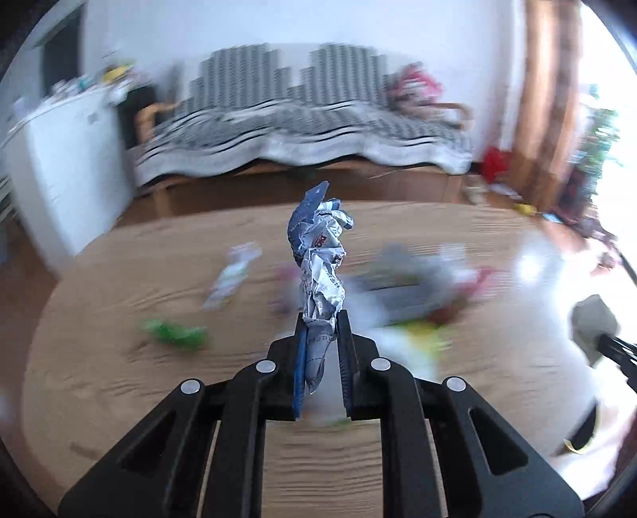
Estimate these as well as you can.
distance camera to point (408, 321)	0.226 m.
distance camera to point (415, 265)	0.257 m.
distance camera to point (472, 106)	1.533 m.
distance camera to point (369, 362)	0.078 m.
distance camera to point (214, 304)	0.287 m.
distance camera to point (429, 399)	0.062 m.
